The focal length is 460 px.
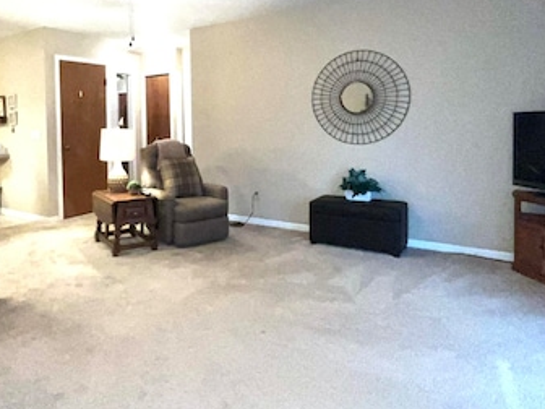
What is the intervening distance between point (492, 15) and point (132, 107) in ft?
16.2

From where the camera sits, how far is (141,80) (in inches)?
279

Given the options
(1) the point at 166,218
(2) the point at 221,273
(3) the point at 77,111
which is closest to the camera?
(2) the point at 221,273

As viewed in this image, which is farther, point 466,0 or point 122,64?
point 122,64

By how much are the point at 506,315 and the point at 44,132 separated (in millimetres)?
5076

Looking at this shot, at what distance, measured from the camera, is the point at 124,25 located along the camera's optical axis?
5.42 m

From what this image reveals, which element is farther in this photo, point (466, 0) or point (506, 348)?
point (466, 0)

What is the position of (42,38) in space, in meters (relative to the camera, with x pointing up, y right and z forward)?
(2.10, -2.91, 5.25)

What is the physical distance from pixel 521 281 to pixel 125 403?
3198 mm

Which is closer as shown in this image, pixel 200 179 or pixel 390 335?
pixel 390 335

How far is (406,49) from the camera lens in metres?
4.70

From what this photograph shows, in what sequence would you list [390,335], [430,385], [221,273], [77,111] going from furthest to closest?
1. [77,111]
2. [221,273]
3. [390,335]
4. [430,385]

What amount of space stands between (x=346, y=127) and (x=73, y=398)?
12.6ft

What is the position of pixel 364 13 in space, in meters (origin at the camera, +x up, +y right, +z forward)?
(1.99, 0.92, 4.81)

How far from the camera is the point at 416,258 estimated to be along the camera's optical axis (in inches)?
181

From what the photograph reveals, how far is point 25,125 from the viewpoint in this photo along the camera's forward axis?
18.5ft

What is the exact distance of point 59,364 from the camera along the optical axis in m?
2.45

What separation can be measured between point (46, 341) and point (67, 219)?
135 inches

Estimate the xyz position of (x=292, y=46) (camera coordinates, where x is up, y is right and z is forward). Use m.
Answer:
(1.83, 0.21, 5.24)

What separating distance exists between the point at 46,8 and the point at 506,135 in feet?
15.2

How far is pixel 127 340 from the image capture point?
9.03ft

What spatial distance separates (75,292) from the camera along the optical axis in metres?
3.40

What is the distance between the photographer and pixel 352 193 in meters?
4.93
